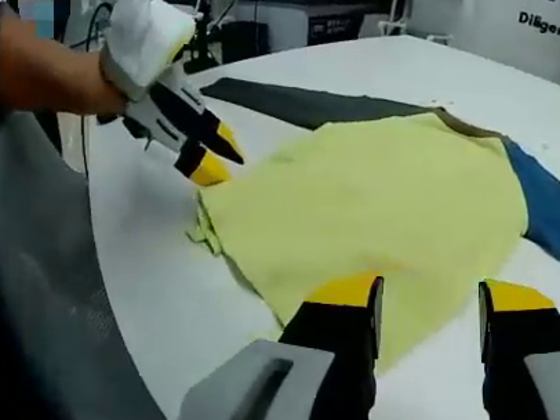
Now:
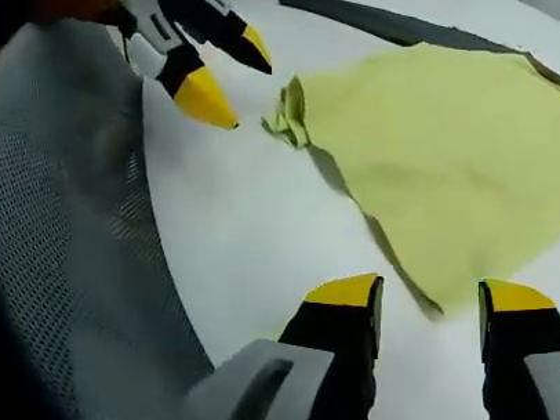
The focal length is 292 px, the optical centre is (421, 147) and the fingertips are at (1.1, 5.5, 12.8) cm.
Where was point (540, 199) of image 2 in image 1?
[447, 270]
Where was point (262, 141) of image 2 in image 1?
[185, 252]
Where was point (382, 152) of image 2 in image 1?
[284, 254]
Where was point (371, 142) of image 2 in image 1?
[279, 245]
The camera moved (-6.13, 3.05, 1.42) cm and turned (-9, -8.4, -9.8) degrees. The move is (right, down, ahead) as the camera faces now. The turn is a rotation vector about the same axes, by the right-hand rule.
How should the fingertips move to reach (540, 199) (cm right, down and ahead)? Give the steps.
In image 1: (447, 270)
Lens distortion: too large to triangulate
Depth ≈ 22.1 cm
Right of the camera ≈ 9.6 cm
Down from the camera ≈ 4.2 cm
From the fingertips = (right, down, depth) - fingertips = (9.6, 4.2, 22.1) - (1.1, 5.5, 12.8) = (8.5, -1.3, 9.3) cm
Between the fingers? no
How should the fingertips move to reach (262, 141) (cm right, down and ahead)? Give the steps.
In image 1: (185, 252)
Lens distortion: too large to triangulate
Depth ≈ 20.6 cm
Right of the camera ≈ -12.5 cm
Down from the camera ≈ -0.5 cm
From the fingertips = (right, down, depth) - fingertips = (-12.5, -0.5, 20.6) - (1.1, 5.5, 12.8) = (-13.6, -6.0, 7.8) cm
Between the fingers? no
